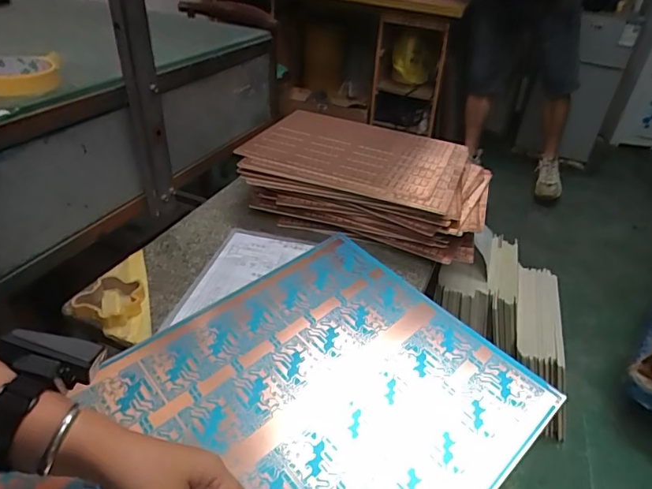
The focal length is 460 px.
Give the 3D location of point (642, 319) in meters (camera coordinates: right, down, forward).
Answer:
(0.961, 0.229, 1.332)

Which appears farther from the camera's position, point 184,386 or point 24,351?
point 184,386

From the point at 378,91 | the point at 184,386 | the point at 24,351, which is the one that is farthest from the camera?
the point at 378,91

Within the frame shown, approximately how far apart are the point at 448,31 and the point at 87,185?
173.6 centimetres

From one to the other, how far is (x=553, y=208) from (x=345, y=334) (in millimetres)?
1741

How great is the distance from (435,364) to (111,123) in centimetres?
50.9

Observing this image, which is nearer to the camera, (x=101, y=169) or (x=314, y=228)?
(x=101, y=169)

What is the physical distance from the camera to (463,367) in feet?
1.72

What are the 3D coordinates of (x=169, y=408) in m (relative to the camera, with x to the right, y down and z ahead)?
(-0.164, 0.173, 0.490)

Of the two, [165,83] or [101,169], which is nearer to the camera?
[101,169]

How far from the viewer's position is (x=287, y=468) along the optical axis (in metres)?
0.45

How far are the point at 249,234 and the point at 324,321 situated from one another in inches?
9.32

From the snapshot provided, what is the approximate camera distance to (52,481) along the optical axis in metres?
0.43

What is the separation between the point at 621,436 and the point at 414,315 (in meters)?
0.85

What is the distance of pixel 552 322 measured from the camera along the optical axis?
0.99 m

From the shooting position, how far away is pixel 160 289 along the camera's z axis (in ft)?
2.09

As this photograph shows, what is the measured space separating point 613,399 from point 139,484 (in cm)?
120.8

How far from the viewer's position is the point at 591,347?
1.28 m

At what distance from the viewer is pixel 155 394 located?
0.50 metres

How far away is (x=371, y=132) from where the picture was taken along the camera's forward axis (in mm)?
895

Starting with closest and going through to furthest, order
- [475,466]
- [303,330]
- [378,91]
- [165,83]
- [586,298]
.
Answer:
1. [475,466]
2. [303,330]
3. [165,83]
4. [586,298]
5. [378,91]

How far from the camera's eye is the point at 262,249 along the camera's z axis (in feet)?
2.37

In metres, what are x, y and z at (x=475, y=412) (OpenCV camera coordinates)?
(0.162, 0.182, 0.484)
